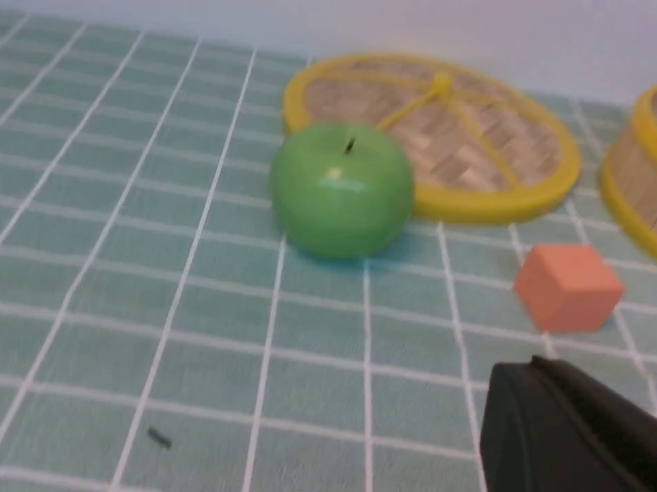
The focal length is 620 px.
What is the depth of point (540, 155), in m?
0.430
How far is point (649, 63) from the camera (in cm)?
53.2
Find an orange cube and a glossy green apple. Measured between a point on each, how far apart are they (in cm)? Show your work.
Orange cube: at (568, 287), depth ≈ 30.7 cm
Glossy green apple: at (342, 188), depth ≈ 30.0 cm
Gap across the image ≈ 12.2 cm
Depth gap = 30.7 - 30.0 = 0.7 cm
Total distance = √(gap across the image² + depth gap²) = √(12.2² + 0.7²) = 12.2 cm
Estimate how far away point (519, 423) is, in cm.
9.2
